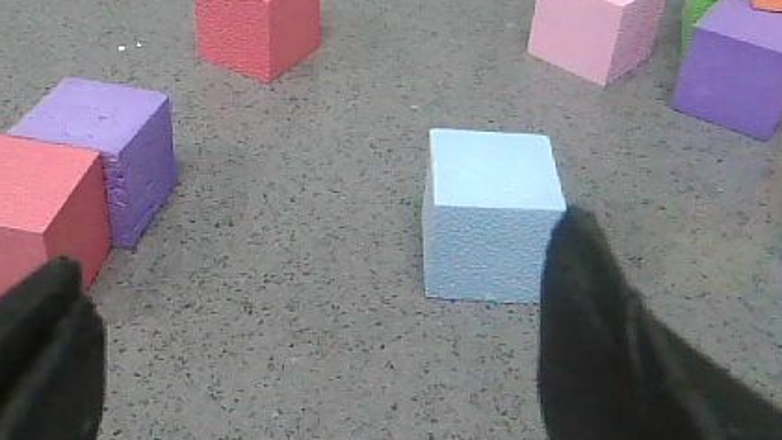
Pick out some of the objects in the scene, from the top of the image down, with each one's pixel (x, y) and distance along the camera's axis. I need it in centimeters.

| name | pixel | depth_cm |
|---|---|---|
| purple cube | [130, 129] | 44.9 |
| light blue cube | [493, 201] | 41.1 |

